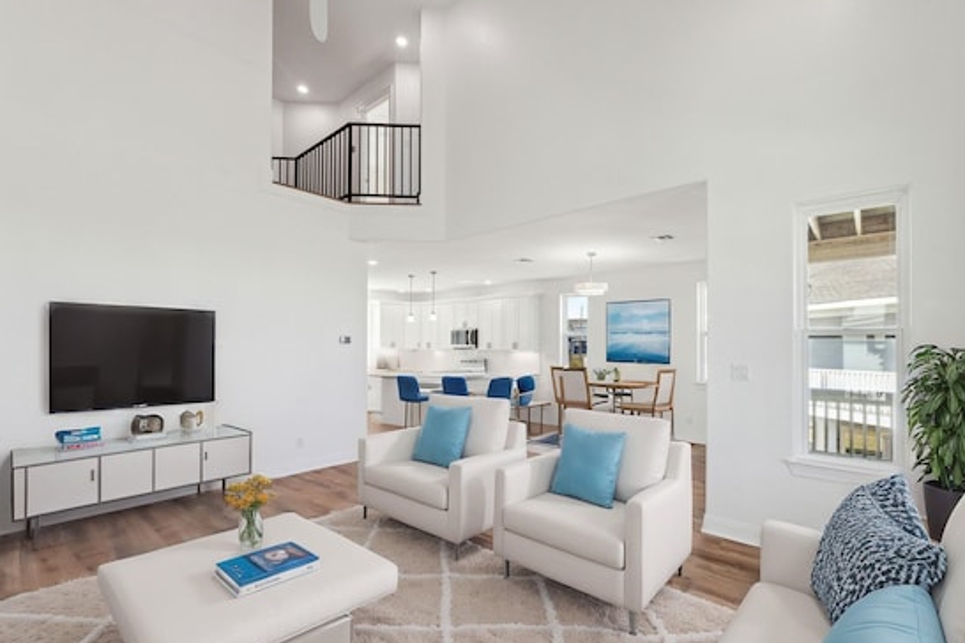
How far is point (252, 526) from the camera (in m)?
2.32
